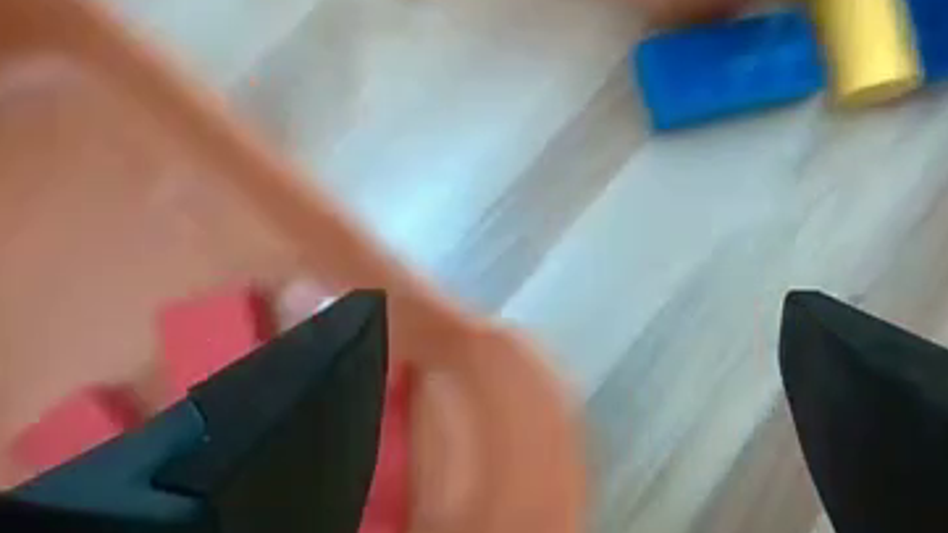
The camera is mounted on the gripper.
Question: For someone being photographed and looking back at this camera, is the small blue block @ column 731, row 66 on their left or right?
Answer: Left

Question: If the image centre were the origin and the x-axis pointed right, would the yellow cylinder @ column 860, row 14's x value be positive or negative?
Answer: Positive

